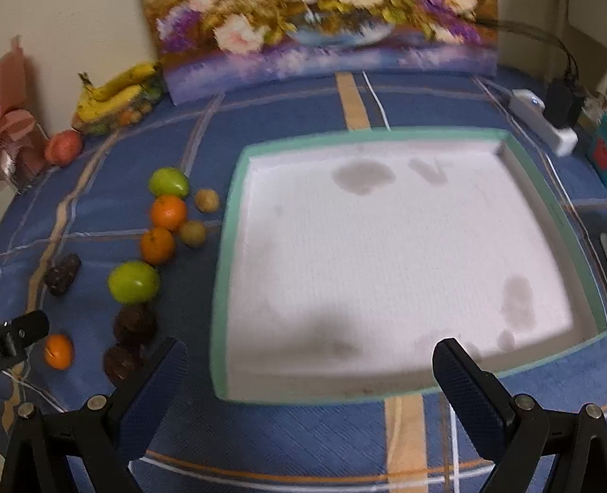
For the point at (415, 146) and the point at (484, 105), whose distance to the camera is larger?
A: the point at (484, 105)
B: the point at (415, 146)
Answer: A
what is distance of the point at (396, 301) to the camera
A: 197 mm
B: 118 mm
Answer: A
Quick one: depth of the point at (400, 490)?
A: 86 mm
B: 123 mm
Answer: B
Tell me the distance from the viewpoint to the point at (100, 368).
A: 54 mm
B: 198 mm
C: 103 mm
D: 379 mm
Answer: B
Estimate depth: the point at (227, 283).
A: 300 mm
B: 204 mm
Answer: B
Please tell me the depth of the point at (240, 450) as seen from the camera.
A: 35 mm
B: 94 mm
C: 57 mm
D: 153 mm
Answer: D
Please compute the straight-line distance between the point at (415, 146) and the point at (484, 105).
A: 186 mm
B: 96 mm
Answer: A
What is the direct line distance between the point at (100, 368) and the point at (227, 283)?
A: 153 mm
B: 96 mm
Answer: A
